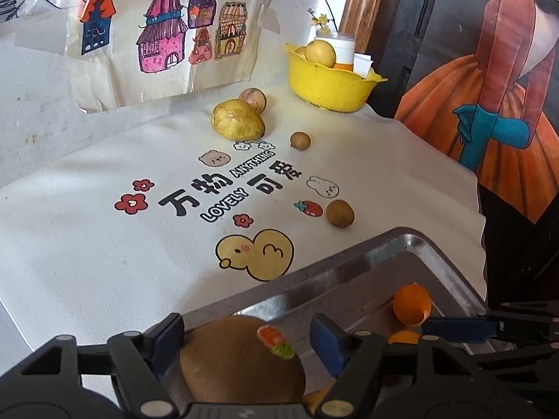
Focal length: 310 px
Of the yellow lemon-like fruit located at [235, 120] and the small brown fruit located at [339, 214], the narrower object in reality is the small brown fruit.
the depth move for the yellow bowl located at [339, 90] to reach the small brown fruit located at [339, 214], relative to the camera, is closer
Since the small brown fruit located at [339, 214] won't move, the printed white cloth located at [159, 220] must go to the right in the image to meet it.
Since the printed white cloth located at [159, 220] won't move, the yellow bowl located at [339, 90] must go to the left in the image to meet it.
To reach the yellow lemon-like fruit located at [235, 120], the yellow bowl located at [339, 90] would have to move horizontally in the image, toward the left.
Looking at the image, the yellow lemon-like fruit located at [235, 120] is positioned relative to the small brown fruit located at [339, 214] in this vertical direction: up.
